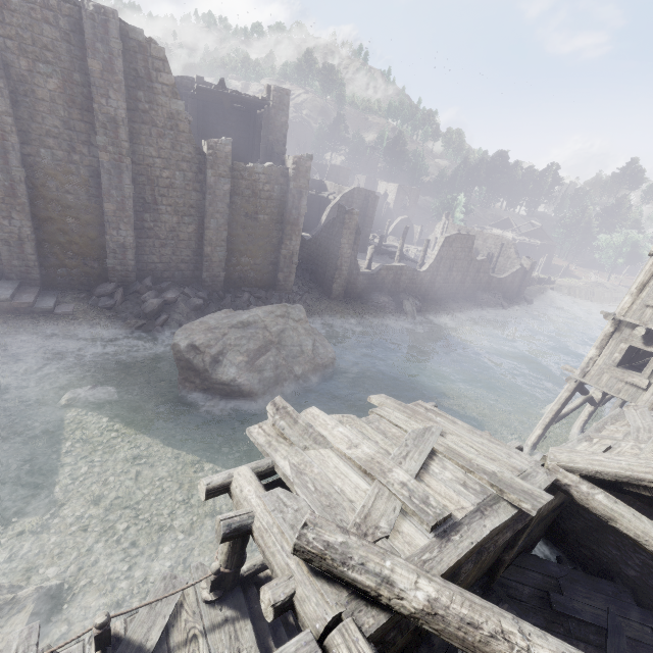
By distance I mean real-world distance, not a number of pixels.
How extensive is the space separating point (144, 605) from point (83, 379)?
38.1 feet

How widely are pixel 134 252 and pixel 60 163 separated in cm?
492

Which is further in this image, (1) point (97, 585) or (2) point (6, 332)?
(2) point (6, 332)

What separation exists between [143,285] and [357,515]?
18.9 meters

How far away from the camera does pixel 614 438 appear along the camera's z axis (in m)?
6.55

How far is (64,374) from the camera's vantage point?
44.4 ft

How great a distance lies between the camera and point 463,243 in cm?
3278

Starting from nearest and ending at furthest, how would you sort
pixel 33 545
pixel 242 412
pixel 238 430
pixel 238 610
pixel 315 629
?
pixel 315 629
pixel 238 610
pixel 33 545
pixel 238 430
pixel 242 412

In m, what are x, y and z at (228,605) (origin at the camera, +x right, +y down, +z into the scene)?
(-1.66, 4.71, 5.51)

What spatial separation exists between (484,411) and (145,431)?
16.8 meters

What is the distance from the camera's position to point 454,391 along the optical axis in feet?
65.1

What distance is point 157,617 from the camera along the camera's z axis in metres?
5.16

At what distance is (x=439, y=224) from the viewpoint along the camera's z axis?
5206 centimetres

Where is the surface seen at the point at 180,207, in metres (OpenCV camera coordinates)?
(-8.42, -6.83, 18.77)

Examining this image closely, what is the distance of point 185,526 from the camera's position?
9156mm

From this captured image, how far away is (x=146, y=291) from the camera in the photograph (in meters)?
18.9

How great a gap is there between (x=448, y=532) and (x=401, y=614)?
4.54 ft

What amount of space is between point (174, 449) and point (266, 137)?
70.8 ft

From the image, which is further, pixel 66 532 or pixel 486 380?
pixel 486 380

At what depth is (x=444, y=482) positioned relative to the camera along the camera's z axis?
4.93 metres

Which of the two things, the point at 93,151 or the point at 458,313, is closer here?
the point at 93,151

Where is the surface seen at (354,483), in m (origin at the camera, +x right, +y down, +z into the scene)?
(0.41, 2.28, 4.75)

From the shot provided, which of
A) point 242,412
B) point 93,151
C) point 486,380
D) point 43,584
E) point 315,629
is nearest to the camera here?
point 315,629
